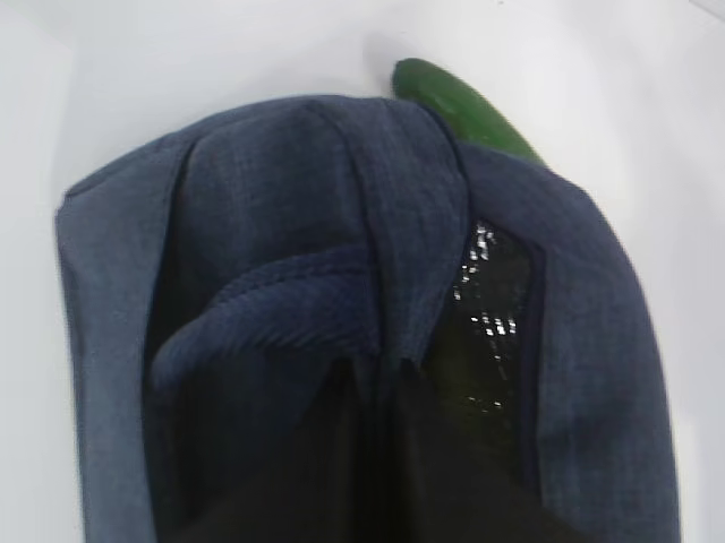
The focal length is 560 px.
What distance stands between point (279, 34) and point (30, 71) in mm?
121

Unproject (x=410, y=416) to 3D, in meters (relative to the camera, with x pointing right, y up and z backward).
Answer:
(0.008, -0.027, -0.091)

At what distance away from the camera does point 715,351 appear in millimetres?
477

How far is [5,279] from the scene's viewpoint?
235 mm

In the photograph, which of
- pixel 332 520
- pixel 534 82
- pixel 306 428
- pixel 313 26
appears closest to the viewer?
pixel 332 520

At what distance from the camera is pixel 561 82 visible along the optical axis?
40.4 cm

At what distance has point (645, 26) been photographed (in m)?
0.455

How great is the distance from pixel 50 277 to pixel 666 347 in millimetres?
433

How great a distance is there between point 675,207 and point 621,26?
15.2cm

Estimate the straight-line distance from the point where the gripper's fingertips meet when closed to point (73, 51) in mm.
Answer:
223

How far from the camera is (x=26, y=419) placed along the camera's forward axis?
23.6 cm

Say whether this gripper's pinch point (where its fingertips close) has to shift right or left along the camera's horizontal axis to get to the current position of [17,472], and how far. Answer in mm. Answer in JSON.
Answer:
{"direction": "left", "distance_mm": 146}

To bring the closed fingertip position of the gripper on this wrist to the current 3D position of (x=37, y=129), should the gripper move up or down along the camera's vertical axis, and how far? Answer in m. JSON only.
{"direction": "up", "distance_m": 0.085}

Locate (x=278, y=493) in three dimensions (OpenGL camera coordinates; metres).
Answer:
(-0.011, -0.031, -0.071)

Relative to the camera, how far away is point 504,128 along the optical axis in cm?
34.3

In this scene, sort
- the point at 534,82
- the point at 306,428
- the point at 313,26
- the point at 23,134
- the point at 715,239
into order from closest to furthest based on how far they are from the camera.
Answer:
1. the point at 306,428
2. the point at 23,134
3. the point at 313,26
4. the point at 534,82
5. the point at 715,239

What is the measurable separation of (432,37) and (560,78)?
113 mm

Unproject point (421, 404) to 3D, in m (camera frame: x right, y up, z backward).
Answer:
(0.010, -0.026, -0.097)

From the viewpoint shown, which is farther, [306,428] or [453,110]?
[453,110]

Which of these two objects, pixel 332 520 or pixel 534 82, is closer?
pixel 332 520

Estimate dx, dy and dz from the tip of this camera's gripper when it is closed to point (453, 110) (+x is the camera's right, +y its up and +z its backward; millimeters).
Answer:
(52, 117, -213)

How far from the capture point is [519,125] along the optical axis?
38.3 centimetres

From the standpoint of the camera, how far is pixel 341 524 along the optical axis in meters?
0.064

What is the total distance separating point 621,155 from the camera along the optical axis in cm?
43.3

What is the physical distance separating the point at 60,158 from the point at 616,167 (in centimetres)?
37.5

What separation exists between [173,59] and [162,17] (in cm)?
2.0

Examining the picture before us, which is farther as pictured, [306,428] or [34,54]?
[34,54]
